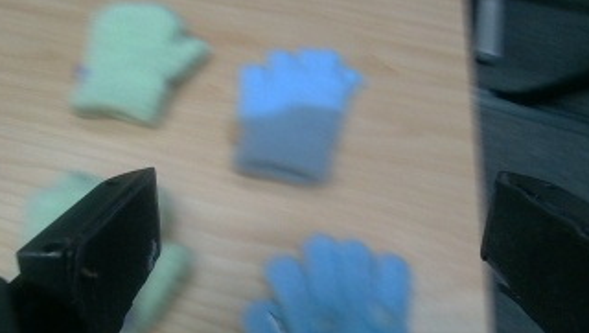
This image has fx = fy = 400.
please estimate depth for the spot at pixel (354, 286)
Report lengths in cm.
20.0

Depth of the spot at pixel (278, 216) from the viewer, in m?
0.230

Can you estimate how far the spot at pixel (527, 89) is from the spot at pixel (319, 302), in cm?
122.3

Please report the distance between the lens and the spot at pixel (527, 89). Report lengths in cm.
118.0

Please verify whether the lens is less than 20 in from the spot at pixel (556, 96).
no

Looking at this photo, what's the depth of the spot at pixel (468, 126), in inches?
11.4

